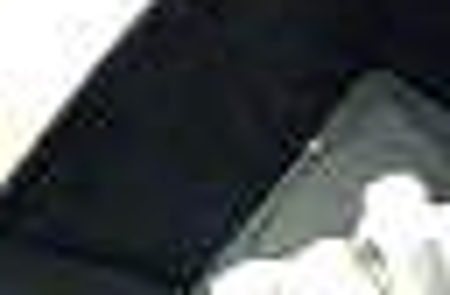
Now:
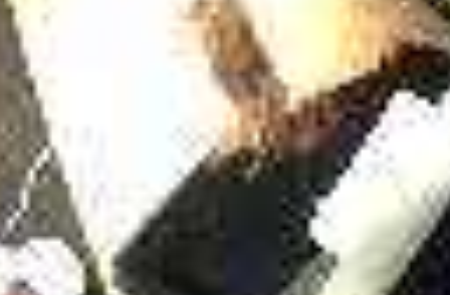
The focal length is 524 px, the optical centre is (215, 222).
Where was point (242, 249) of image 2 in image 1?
[166, 203]
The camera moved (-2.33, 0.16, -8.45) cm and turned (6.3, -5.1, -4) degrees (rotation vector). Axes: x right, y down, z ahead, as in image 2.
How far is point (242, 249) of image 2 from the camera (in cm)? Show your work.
In image 1: (166, 203)
Lens distortion: small
With the camera's turn undone = (166, 203) rotated by (-6.3, 5.1, 4) degrees = (212, 259)
Shift in x = 212 - 242 = -30 px
Pixels from centre = 212 - 215 = -3 px
Depth = (focal length * move right - pixels from centre * move ahead) / shift = (524 * (-2.33) - (-3) * (-8.45)) / (-30) = (-1220.92 - 25.35) / (-30) = -1246.27 / (-30) = 41.5 cm
